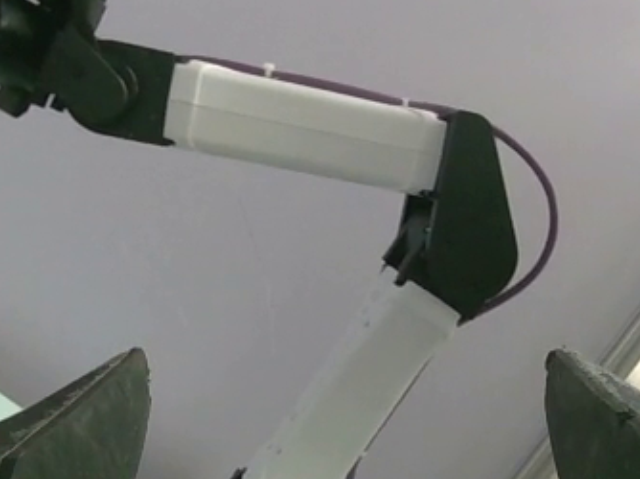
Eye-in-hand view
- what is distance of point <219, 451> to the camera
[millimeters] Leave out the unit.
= 857
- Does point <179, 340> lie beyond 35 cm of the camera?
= yes
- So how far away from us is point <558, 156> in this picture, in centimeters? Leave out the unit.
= 85.2
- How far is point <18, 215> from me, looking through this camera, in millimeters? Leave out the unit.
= 839
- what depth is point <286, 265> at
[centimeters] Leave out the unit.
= 85.1
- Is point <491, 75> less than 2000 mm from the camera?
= yes
